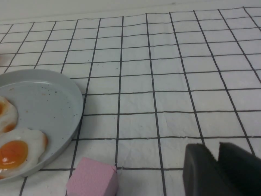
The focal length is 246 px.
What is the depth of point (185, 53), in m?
0.398
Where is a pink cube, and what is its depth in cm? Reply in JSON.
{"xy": [92, 179], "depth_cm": 21.6}
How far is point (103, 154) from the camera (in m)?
0.273
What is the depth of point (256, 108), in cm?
29.9
